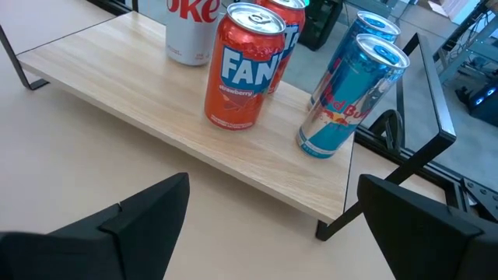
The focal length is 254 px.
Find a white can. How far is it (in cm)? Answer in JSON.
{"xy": [187, 27], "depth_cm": 30.7}
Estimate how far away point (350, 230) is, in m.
0.30
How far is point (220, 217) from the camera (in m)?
0.27
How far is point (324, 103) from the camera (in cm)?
26.5
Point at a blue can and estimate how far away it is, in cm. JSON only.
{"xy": [350, 101], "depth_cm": 24.2}
